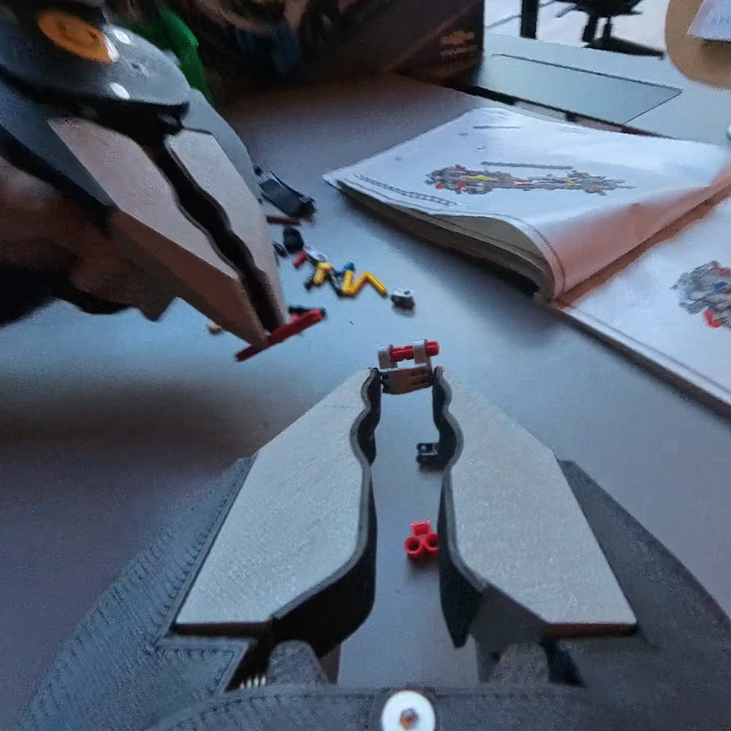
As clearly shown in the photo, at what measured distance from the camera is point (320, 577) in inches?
2.65

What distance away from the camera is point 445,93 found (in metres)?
0.544

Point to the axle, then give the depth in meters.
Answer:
[281, 335], 0.173 meters

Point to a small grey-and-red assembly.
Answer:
(407,366)

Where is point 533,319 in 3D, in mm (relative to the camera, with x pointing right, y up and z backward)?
(101, 25, -259)

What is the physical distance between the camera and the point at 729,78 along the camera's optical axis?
0.296 metres

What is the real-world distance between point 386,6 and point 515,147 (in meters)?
0.319

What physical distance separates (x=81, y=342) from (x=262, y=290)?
21.2cm

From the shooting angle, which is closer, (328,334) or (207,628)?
(207,628)

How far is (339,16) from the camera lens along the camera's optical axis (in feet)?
1.955

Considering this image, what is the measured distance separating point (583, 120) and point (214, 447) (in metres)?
0.447

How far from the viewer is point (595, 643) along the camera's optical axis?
0.181ft

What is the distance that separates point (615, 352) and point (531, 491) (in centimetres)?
18.2

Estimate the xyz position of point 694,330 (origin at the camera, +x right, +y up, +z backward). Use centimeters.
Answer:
(17.4, 1.7, -22.2)

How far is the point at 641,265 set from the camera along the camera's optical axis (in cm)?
26.6

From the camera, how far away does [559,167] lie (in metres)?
0.352

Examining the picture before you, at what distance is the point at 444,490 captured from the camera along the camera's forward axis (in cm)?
8.7

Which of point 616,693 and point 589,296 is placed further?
point 589,296
